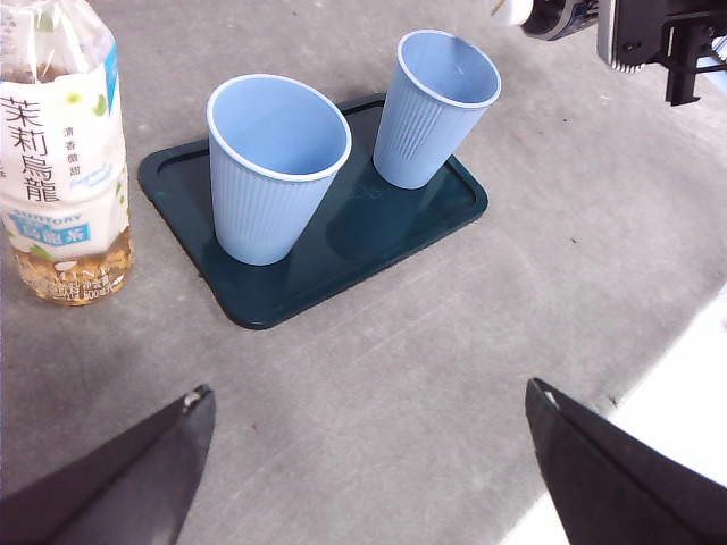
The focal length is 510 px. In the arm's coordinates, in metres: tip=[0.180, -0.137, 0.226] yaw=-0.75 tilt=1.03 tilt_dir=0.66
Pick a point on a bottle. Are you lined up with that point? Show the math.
Bottle: at (64, 173)
Going straight down, the gripper lands: below the image
Error right in the image: about -0.120 m
Error up in the image: about 0.122 m
Image right, in the arm's axes = (cos(yaw), sin(yaw)) = (cos(-0.75), sin(-0.75)) = (0.732, -0.682)
Image up, in the arm's axes = (-sin(yaw), cos(yaw)) = (0.682, 0.732)
Move = error right * image right + error up * image up = -0.120 * (0.732, -0.682) + 0.122 * (0.682, 0.732) = (-0.005, 0.171) m
Goal = tip + move = (0.180, -0.137) + (-0.005, 0.171) = (0.175, 0.034) m
Distance to move = sqrt((-0.005)^2 + 0.171^2) = 0.171 m
Lined up (within 0.02 m)? 0.171 >= 0.02, so no
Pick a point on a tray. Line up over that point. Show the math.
Tray: at (369, 224)
Going straight down, the gripper lands: below the image
Error right in the image: about 0.050 m
Error up in the image: about 0.241 m
Image right, in the arm's axes = (cos(yaw), sin(yaw)) = (cos(-0.75), sin(-0.75)) = (0.732, -0.682)
Image up, in the arm's axes = (-sin(yaw), cos(yaw)) = (0.682, 0.732)
Move = error right * image right + error up * image up = 0.050 * (0.732, -0.682) + 0.241 * (0.682, 0.732) = (0.201, 0.142) m
Goal = tip + move = (0.180, -0.137) + (0.201, 0.142) = (0.381, 0.005) m
Distance to move = sqrt(0.201^2 + 0.142^2) = 0.246 m
Lined up to begin with (within 0.02 m)? 0.246 >= 0.02, so no
